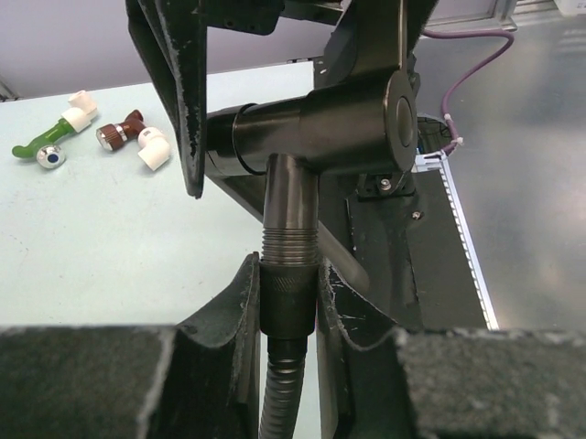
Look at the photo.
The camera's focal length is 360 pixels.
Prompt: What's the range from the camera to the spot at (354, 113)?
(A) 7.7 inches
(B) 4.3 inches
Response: B

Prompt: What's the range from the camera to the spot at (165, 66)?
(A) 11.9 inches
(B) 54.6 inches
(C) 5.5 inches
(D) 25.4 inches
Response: C

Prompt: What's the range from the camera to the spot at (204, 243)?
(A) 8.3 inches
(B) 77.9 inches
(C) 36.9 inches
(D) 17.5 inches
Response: D

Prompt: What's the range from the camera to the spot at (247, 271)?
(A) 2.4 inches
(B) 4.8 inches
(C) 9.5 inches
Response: B

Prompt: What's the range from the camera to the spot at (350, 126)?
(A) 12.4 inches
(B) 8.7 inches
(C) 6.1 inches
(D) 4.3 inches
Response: D

